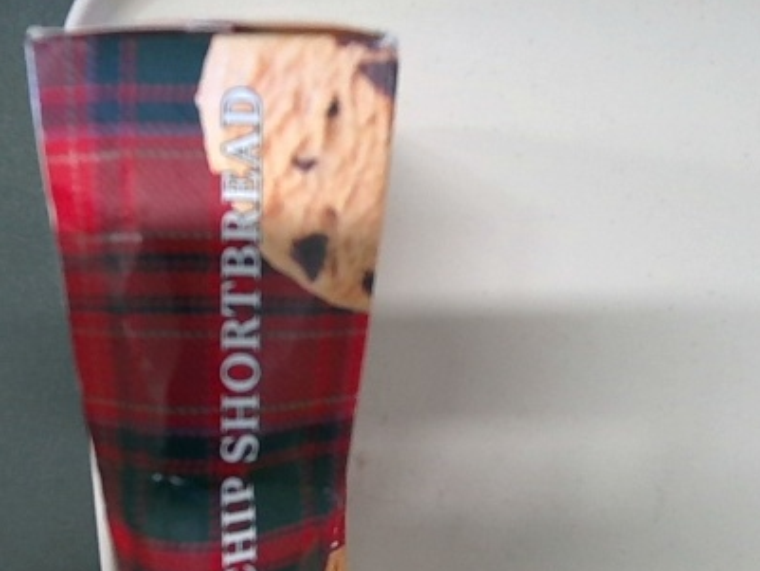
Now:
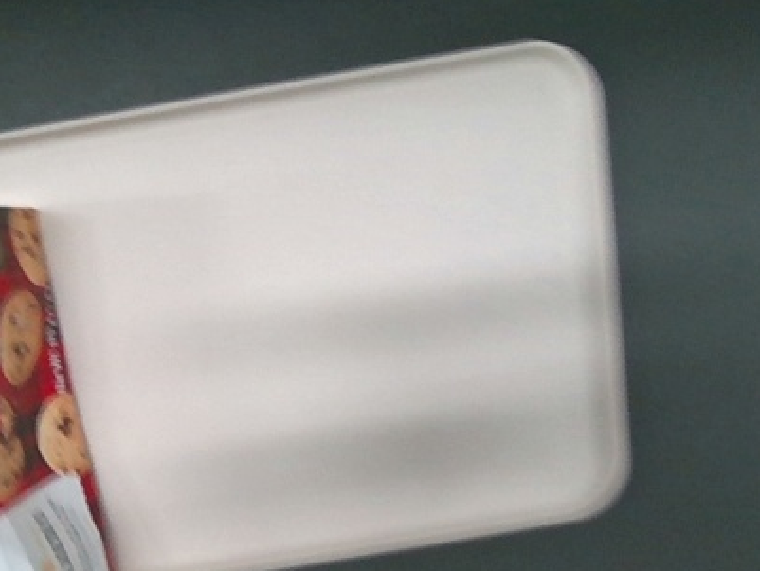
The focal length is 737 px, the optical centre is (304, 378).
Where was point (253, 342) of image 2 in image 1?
[727, 431]
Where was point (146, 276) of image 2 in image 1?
[540, 267]
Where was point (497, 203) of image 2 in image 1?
out of view
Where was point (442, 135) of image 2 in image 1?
out of view
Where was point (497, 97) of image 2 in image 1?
out of view
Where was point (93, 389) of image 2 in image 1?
[380, 478]
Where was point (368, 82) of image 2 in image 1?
out of view
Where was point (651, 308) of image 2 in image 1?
out of view
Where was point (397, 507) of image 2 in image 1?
out of view
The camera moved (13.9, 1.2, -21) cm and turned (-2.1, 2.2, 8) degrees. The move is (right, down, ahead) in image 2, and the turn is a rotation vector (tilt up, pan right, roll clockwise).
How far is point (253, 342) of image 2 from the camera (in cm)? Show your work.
Match in image 1: (727, 431)
Lens distortion: small
Without the rotation = (727, 431) rotated by (2.1, -2.2, -8) degrees = (691, 347)
Shift in x = 691 - 253 = 438 px
Pixels from centre = 691 - 304 = 387 px
Depth = (focal length * move right - pixels from centre * move ahead) / shift = (737 * 13.9 - 387 * (-21)) / 438 = (10244.3 - (-8127)) / 438 = 18371.3 / 438 = 41.9 cm
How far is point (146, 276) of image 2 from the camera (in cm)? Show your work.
Match in image 1: (540, 267)
Lens distortion: small
Without the rotation = (540, 267) rotated by (2.1, -2.2, -8) degrees = (491, 211)
Shift in x = 491 - 146 = 345 px
Pixels from centre = 491 - 304 = 187 px
Depth = (focal length * move right - pixels from centre * move ahead) / shift = (737 * 13.9 - 187 * (-21)) / 345 = (10244.3 - (-3927)) / 345 = 14171.3 / 345 = 41.1 cm
